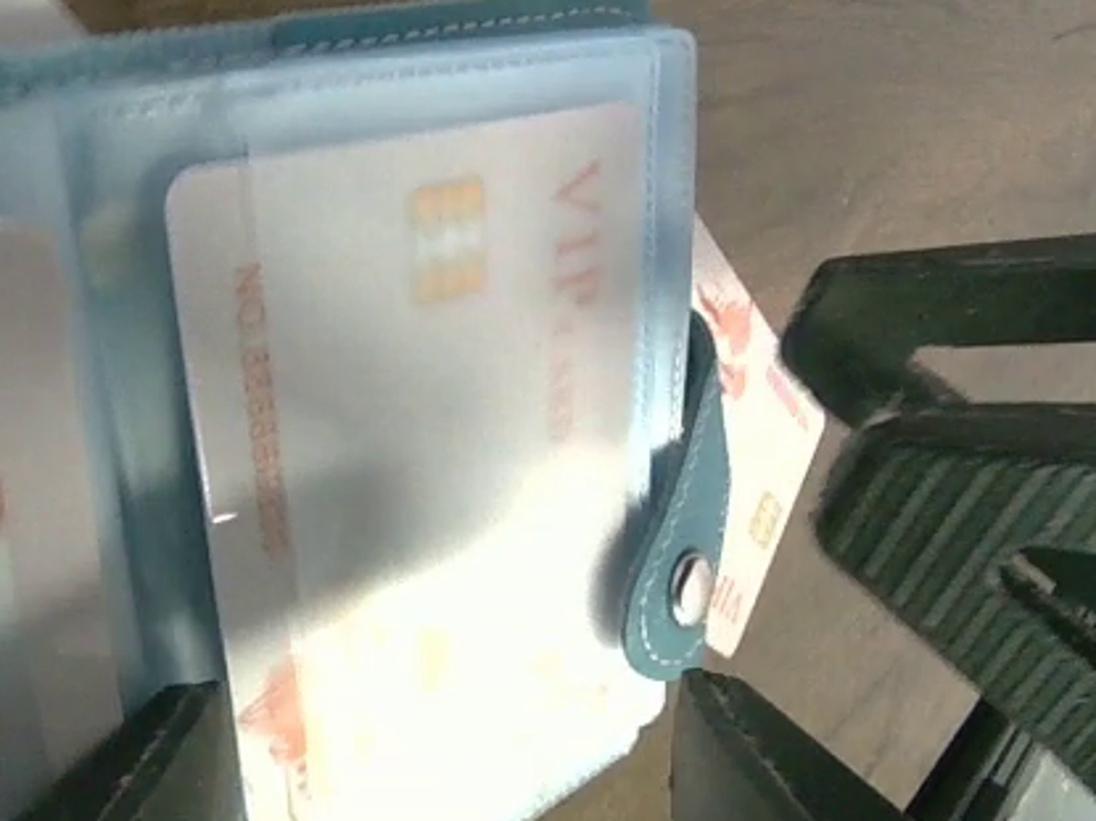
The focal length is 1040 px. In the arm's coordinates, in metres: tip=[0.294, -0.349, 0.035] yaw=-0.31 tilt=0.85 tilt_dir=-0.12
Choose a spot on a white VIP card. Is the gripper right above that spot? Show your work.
White VIP card: at (413, 307)
Where the gripper would land: (364, 689)
Gap right in the picture ≈ 0.007 m
Gap up in the picture ≈ 0.038 m
Picture right, in the arm's axes = (cos(yaw), sin(yaw)) = (cos(-0.31), sin(-0.31)) = (0.952, -0.305)
Picture up, in the arm's axes = (-sin(yaw), cos(yaw)) = (0.305, 0.952)
Move = gap right * picture right + gap up * picture up = 0.007 * (0.952, -0.305) + 0.038 * (0.305, 0.952) = (0.018, 0.034) m
Goal = tip + move = (0.294, -0.349) + (0.018, 0.034) = (0.312, -0.315) m
Length of the move = sqrt(0.018^2 + 0.034^2) = 0.038 m
Lined up (within 0.02 m)? 0.038 >= 0.02, so no
